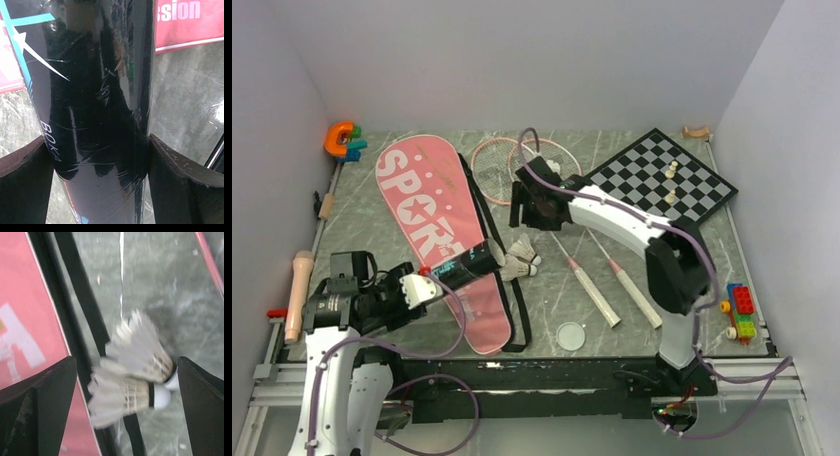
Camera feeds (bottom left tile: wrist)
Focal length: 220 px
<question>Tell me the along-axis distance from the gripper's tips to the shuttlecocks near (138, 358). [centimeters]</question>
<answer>2.5 centimeters</answer>
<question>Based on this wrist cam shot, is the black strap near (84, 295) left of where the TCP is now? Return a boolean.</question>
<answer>true</answer>
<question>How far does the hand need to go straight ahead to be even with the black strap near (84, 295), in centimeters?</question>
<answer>10.3 centimeters</answer>
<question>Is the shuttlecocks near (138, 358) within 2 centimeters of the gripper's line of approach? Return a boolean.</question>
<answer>false</answer>
